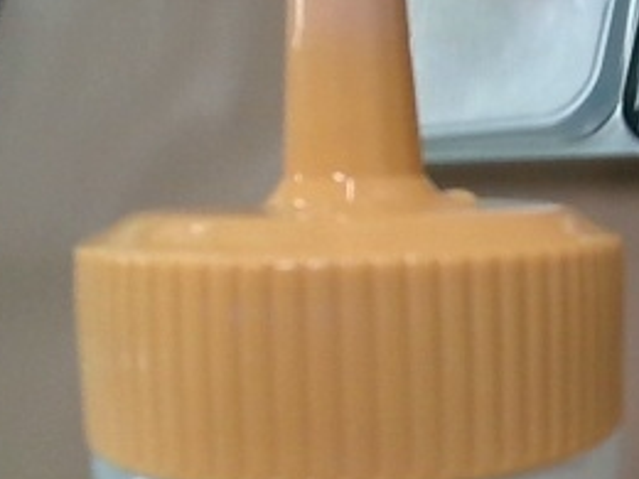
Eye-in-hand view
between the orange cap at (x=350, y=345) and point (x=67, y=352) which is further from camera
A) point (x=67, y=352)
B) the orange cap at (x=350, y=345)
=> A)
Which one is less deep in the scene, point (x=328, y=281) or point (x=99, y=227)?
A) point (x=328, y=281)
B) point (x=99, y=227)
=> A)
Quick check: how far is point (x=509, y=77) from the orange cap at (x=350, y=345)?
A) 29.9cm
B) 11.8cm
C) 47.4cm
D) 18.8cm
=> A)
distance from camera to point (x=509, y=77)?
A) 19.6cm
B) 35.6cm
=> B)
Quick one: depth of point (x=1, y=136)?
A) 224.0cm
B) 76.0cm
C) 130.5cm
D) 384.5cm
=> B)
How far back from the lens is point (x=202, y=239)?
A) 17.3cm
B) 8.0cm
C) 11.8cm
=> B)
